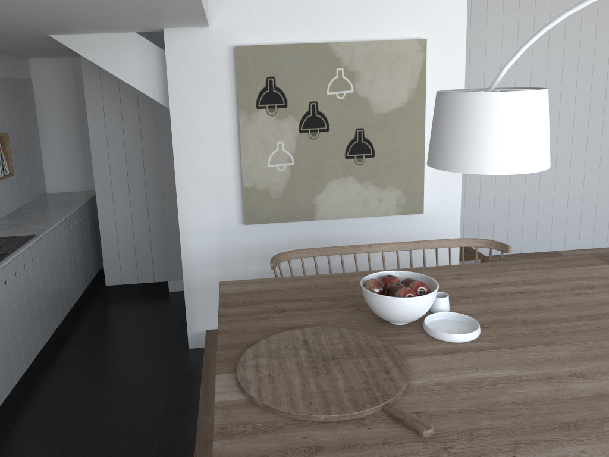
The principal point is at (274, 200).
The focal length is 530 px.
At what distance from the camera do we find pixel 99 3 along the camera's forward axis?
8.14ft

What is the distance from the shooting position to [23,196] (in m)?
5.02

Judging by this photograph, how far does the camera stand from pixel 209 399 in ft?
9.88

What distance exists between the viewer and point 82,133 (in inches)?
219

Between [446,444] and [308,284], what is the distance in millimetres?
1285

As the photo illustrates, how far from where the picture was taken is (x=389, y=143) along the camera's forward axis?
369 centimetres

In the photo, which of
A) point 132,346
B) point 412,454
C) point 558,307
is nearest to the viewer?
point 412,454

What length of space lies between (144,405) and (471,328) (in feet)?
6.83

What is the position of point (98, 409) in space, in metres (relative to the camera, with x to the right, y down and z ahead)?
(-1.07, 1.27, 3.21)

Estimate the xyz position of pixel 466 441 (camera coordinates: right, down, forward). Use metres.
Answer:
(0.53, 0.66, 1.44)

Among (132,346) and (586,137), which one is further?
(586,137)

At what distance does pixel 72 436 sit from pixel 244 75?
241 cm

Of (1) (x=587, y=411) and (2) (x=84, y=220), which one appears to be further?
(2) (x=84, y=220)

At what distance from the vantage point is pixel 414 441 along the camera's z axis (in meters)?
1.45

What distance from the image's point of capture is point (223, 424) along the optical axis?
5.11 feet

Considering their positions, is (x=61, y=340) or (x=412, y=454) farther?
(x=61, y=340)

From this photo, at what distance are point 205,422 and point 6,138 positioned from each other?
9.14ft

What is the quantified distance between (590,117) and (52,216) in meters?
5.09

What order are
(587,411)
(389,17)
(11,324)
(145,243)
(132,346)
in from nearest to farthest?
(587,411) < (11,324) < (389,17) < (132,346) < (145,243)

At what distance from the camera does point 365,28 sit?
141 inches

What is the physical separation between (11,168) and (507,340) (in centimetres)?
381

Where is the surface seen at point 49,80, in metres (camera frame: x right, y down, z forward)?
(-2.32, -1.24, 5.43)

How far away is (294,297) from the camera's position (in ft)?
8.17
